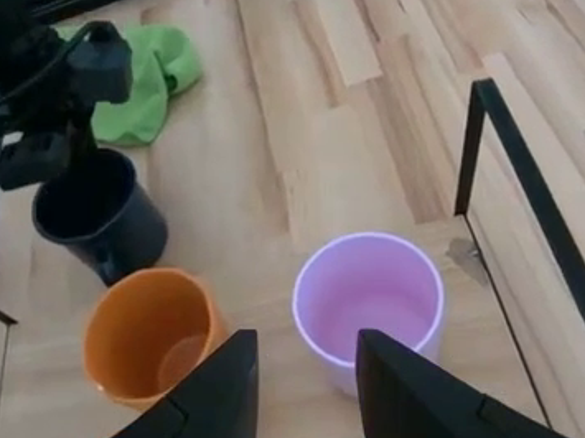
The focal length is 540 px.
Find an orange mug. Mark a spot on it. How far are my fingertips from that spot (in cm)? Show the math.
Where the fingertips would meet: pixel (315, 351), depth ~ 10.9 cm
Orange mug: pixel (157, 326), depth ~ 38.4 cm
Forward = object depth - fingertip depth = 38.4 - 10.9 = 27.5 cm
Right of the fingertips ~ -8.7 cm
Down from the fingertips ~ 2.9 cm
Total distance = sqrt(forward**2 + right**2 + down**2) = sqrt(27.5**2 + (-8.7)**2 + 2.9**2) = 29.0 cm
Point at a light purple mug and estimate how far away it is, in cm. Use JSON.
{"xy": [369, 287], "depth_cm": 36.7}
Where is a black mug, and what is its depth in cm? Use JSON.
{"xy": [98, 216], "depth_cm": 50.9}
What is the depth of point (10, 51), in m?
0.385
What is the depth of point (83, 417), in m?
0.411
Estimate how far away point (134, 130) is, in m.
0.609
